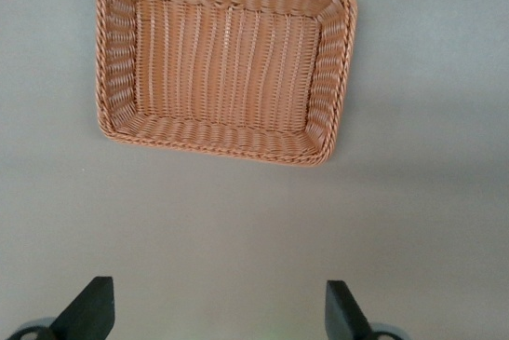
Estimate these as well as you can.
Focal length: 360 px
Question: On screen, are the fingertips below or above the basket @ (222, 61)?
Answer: below

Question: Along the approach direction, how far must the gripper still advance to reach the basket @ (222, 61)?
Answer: 39.7 centimetres

